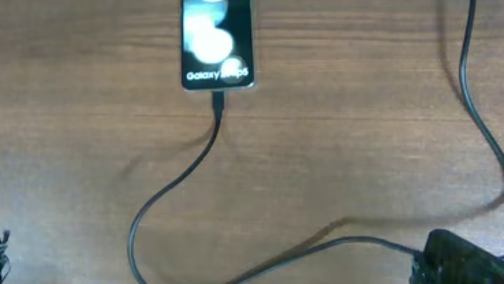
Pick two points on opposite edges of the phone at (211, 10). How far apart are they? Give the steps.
Actual span: about 7.2 cm
Edges: (181, 12), (252, 9)
Span in pixels = sqrt((252 - 181)^2 + (12 - 9)^2) = 71 px
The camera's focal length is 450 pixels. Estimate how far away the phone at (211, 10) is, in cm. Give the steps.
Distance from the camera = focal length * actual span / span in pixels = 450 * 7.2 / 71 = 45.6 cm
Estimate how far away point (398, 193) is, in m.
0.375
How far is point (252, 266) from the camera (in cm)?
38.6
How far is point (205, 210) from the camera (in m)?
0.405
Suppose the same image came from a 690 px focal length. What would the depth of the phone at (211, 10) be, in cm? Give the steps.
Distance from the camera = focal length * actual span / span in pixels = 690 * 7.2 / 71 = 70.0 cm
